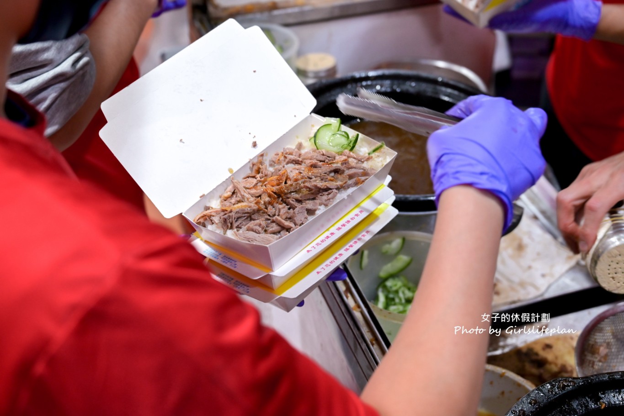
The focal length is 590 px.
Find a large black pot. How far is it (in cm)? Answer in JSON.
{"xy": [401, 93], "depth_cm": 83.8}
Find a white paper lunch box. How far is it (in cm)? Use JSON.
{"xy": [220, 132], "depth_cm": 61.1}
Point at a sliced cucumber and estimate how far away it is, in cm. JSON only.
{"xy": [333, 137], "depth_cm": 62.4}
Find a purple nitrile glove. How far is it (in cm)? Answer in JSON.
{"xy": [489, 149], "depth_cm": 50.3}
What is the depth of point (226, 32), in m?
0.617
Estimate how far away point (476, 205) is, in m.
0.464
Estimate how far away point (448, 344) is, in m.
0.416
